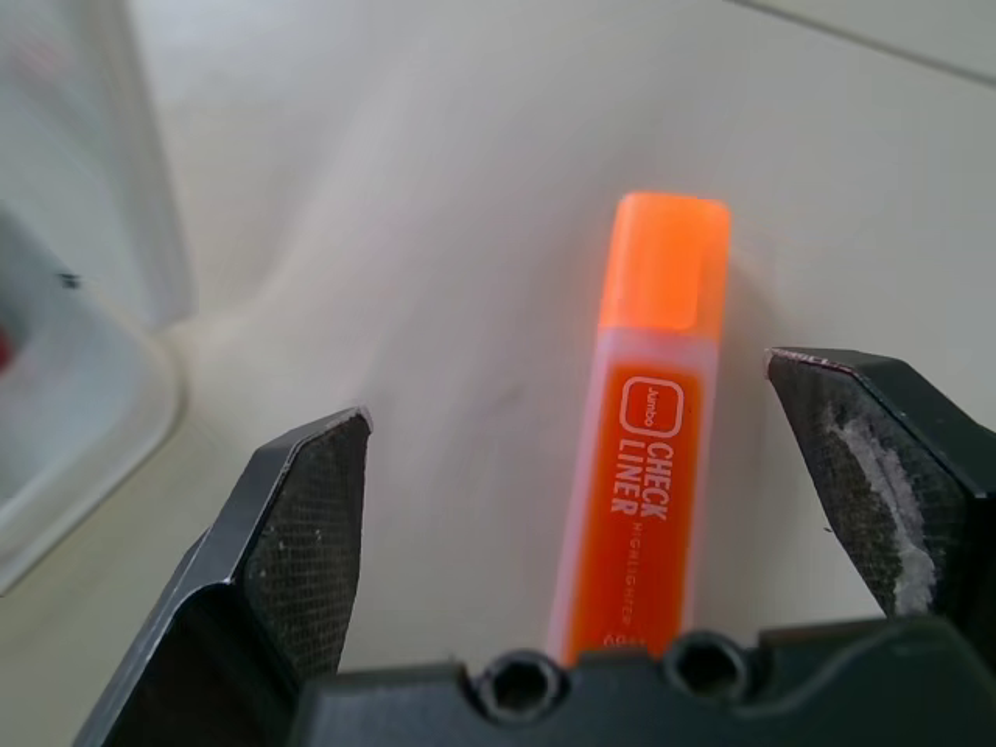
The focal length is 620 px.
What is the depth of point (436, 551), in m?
0.118
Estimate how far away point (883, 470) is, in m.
0.072
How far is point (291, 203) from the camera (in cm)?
15.2
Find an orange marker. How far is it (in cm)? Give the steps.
Position in the image: (624, 584)
Opposite edges: (584, 423), (707, 443)
Span in pixels = √((707 − 584)² + (443 − 423)²) = 125 px
Real span ≈ 2.2 cm
Distance = focal length × real span ÷ span in pixels = 620 × 2.2 ÷ 125 = 10.9 cm
